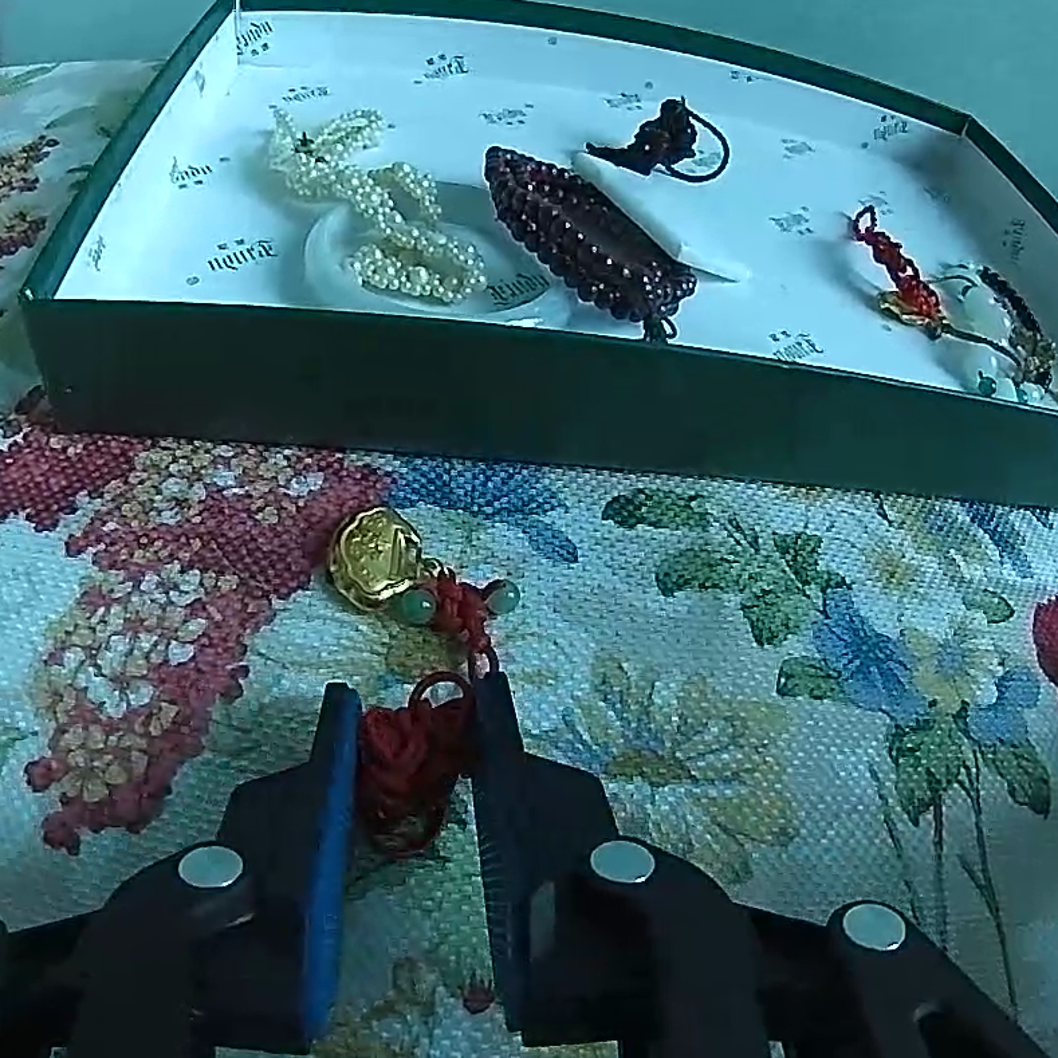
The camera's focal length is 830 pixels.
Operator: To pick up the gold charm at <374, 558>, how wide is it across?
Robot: Roughly 0.018 meters
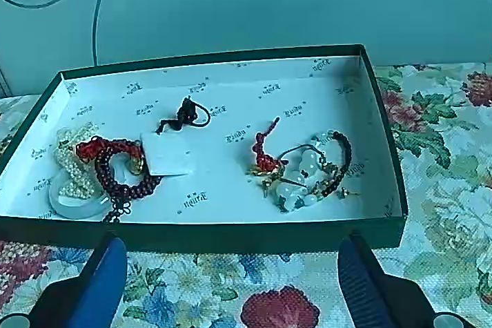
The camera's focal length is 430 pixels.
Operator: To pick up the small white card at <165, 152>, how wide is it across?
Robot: Roughly 0.040 meters
